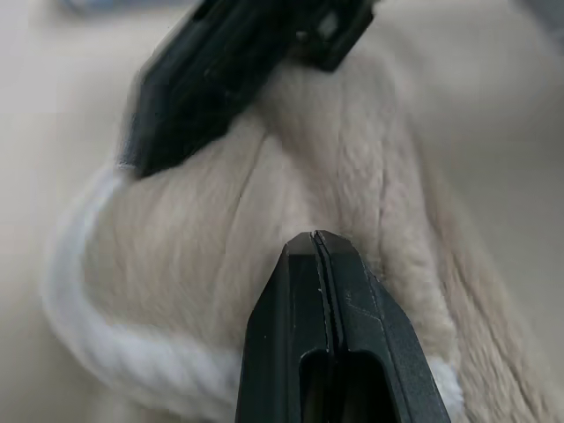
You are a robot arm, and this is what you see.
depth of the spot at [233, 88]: 11.8 centimetres
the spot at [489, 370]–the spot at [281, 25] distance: 11.9 centimetres
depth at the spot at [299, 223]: 10.0 centimetres
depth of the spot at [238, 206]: 10.5 centimetres
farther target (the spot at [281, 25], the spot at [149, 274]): The spot at [281, 25]
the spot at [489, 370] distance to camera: 8.2 centimetres
